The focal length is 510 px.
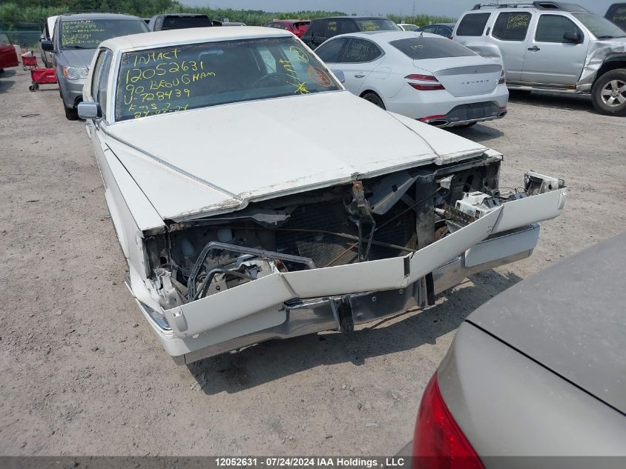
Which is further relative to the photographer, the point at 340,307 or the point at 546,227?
the point at 546,227

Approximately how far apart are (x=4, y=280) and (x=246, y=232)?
259 cm

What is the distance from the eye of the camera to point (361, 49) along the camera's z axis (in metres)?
8.29

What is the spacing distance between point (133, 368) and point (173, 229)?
3.62ft

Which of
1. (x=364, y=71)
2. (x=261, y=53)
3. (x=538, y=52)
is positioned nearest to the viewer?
(x=261, y=53)

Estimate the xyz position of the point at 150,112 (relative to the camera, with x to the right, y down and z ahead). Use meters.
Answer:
(-1.26, -0.95, 3.98)

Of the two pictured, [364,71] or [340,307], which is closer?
[340,307]

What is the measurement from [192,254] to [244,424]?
969mm

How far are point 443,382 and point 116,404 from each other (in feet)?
7.14

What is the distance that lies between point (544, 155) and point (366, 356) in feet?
17.1

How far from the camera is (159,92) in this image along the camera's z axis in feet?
13.4

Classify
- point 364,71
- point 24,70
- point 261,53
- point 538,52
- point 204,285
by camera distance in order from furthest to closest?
point 24,70, point 538,52, point 364,71, point 261,53, point 204,285

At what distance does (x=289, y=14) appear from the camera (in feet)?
141

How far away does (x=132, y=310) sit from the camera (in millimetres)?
3806

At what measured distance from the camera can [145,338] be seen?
11.5 ft

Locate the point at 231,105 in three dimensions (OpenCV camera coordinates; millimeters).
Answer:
(-652, -1027, 4071)

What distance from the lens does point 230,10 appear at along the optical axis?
1963 inches

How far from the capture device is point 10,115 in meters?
10.8

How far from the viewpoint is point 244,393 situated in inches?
117

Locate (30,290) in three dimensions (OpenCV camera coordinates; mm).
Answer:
(-2273, 447, 4111)

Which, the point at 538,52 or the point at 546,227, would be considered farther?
the point at 538,52

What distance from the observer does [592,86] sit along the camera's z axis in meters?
9.67

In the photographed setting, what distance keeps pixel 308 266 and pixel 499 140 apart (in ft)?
19.6
